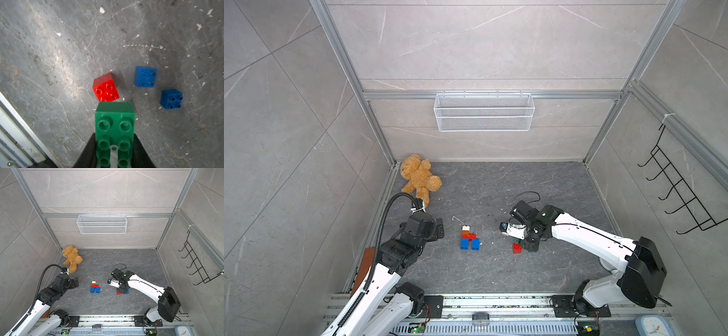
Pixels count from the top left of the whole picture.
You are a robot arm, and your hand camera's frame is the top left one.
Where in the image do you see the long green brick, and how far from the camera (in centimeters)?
(114, 116), 6.8 centimeters

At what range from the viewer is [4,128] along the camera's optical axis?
0.182 m

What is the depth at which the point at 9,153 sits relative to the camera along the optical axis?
0.198 meters

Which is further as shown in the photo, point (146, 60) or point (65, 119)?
point (65, 119)

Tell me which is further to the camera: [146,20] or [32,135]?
[32,135]

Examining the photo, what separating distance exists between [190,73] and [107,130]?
0.209 meters

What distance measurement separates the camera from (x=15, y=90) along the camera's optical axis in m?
0.163

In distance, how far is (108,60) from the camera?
0.533 ft

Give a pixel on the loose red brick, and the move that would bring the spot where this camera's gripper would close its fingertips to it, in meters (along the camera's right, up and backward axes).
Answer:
(105, 88), offset (-0.013, 0.045, -0.044)

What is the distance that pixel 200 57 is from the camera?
178 millimetres

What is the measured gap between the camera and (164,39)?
6.33 inches

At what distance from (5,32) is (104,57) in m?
0.141

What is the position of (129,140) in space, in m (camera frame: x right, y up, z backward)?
(0.013, -0.038, -0.067)

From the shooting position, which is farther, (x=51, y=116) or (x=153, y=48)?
(x=51, y=116)

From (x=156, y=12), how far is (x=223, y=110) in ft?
0.923

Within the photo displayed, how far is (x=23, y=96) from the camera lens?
168mm

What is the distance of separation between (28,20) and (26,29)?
0.47 inches

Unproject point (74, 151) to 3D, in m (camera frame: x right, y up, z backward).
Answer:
(-0.087, -0.145, -0.220)

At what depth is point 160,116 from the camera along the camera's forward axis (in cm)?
21.5
